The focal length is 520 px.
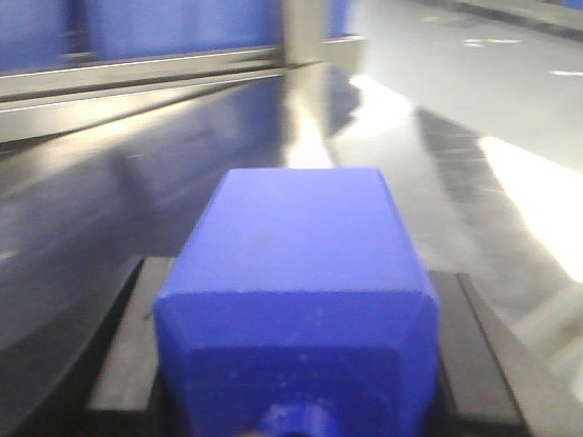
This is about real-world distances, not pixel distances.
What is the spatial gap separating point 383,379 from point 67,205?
48.7cm

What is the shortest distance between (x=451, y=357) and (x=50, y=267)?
0.405 metres

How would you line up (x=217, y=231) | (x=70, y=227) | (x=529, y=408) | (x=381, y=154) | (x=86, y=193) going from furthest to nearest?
(x=381, y=154) → (x=86, y=193) → (x=70, y=227) → (x=217, y=231) → (x=529, y=408)

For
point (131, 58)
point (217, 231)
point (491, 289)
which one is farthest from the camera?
point (131, 58)

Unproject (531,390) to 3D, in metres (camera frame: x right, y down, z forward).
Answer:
(0.034, 0.025, 0.078)

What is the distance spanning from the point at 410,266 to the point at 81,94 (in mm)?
699

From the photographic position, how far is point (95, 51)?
70.4 cm

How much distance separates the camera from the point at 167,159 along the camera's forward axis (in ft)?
1.993

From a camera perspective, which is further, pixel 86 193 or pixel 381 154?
pixel 381 154

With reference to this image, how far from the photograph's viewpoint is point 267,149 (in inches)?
24.71

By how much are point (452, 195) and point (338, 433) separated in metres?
0.447

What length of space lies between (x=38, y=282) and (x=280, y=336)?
0.387m

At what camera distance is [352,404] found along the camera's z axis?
79mm

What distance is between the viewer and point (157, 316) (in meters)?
0.079

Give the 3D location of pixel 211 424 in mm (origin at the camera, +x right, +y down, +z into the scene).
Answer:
(-12, 31, 81)

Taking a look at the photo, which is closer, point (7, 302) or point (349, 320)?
point (349, 320)

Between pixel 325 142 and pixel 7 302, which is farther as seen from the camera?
pixel 325 142

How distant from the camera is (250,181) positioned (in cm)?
12.3

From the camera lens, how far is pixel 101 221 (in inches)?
18.83

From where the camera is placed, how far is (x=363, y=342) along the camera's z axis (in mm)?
75

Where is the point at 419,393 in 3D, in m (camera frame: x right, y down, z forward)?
(0.019, 0.026, 0.081)

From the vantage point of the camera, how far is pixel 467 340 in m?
0.089

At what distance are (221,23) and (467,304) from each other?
2.532ft
